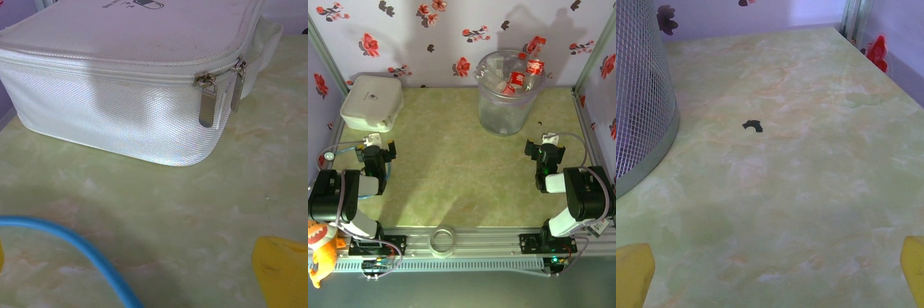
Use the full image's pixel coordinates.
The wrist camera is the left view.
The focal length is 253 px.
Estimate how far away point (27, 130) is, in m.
0.28
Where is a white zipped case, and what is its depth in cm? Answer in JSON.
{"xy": [130, 96], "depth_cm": 17.5}
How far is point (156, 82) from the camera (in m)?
0.16
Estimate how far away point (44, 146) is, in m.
0.26
